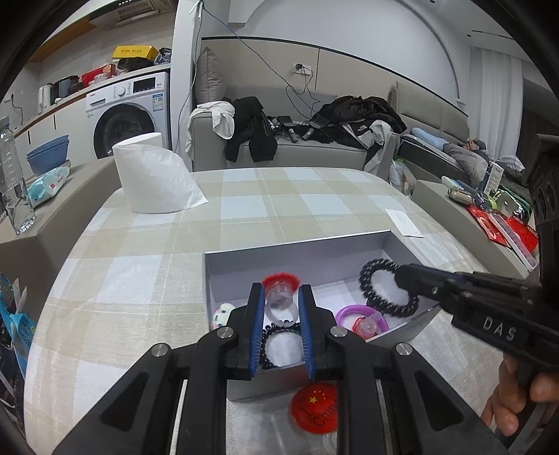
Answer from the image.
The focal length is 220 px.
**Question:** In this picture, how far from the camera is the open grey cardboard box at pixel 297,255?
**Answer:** Approximately 0.179 meters.

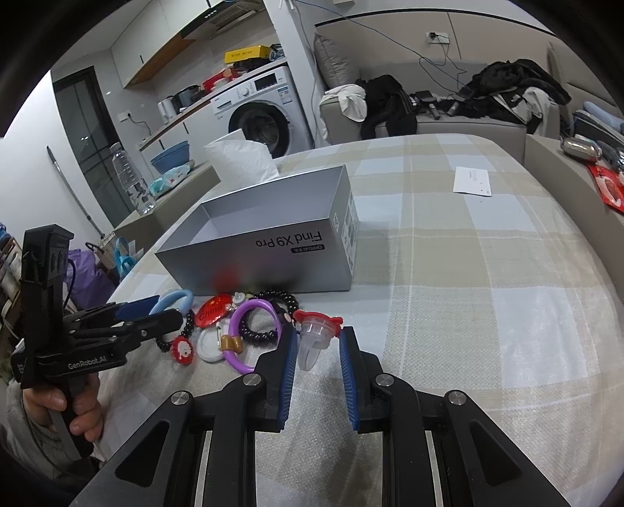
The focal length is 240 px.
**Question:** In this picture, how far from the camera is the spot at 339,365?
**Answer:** Approximately 0.137 meters.

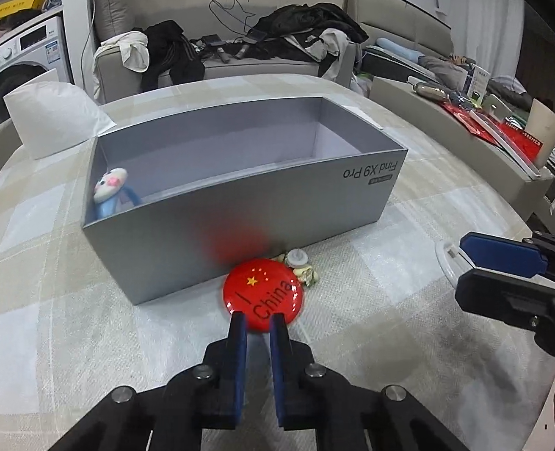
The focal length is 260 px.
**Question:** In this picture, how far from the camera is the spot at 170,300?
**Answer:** Approximately 0.128 meters.

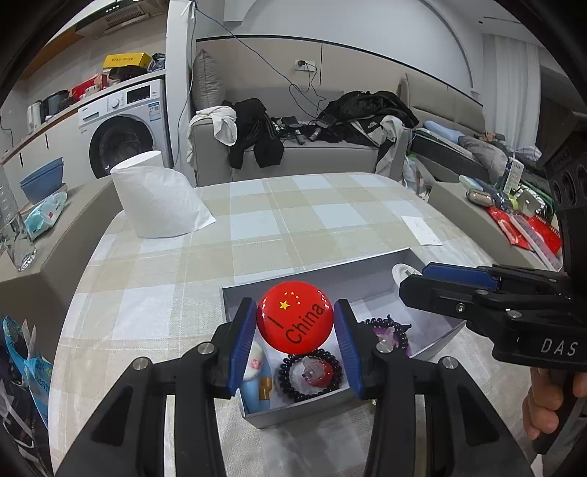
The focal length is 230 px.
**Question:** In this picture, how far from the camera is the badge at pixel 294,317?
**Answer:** Approximately 0.113 meters.

